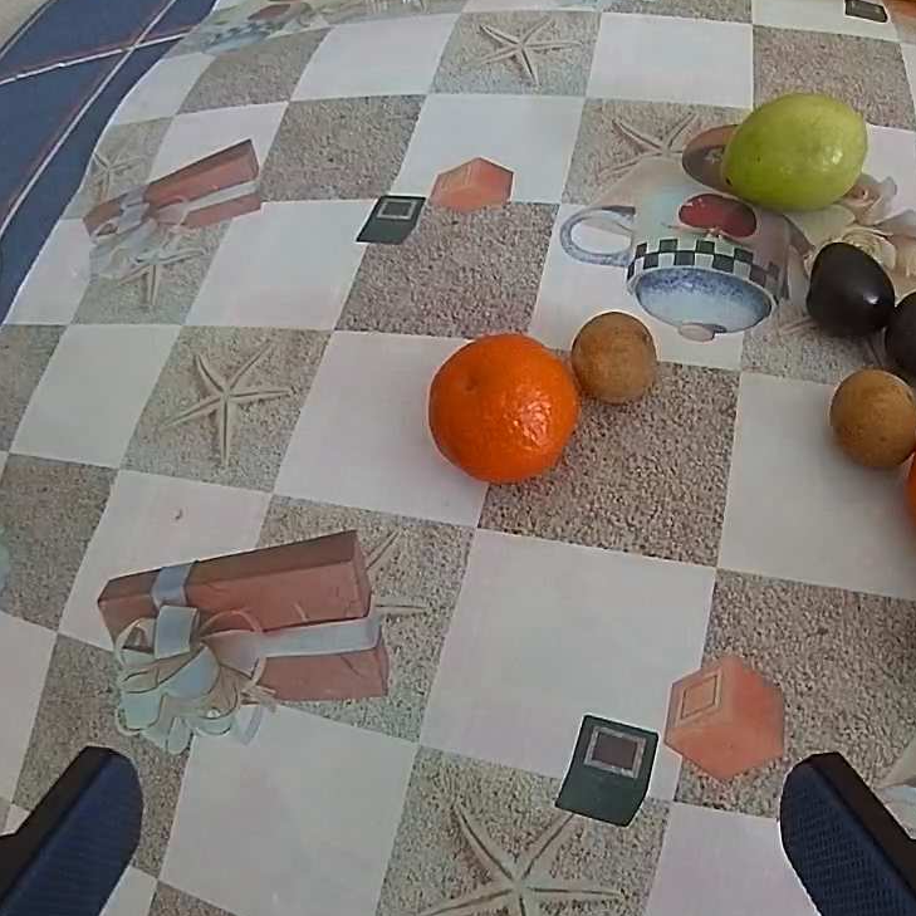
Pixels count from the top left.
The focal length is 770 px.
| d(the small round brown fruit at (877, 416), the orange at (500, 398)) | 99 mm. |
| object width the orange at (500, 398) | 39 mm. |
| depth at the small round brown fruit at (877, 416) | 177 mm. |
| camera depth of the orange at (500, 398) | 194 mm. |
